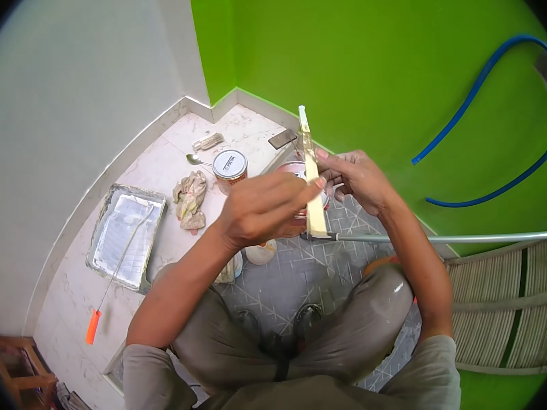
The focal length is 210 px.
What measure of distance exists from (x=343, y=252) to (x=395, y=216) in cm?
52.6

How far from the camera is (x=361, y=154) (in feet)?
0.969

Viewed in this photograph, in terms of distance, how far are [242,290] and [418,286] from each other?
1.823 feet

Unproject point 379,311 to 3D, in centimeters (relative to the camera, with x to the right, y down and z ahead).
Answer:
(19.3, 19.4, 31.2)

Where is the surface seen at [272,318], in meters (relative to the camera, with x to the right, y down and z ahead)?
(-0.002, 0.395, 0.658)

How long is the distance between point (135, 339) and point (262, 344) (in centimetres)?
42.0

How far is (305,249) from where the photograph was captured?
764 millimetres

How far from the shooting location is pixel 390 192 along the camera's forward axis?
268 millimetres

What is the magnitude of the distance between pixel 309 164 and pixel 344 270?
23.47 inches

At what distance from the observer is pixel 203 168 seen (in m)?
0.771

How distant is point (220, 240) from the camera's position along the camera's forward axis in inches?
10.62

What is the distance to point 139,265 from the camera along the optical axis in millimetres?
576

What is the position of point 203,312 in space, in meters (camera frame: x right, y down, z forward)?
(-0.121, 0.187, 0.317)

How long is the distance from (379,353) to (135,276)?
2.362 feet

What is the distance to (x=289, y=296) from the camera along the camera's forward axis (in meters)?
0.699

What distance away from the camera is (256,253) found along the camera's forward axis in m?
0.583

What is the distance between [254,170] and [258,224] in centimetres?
59.8

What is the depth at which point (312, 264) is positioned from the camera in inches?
29.55
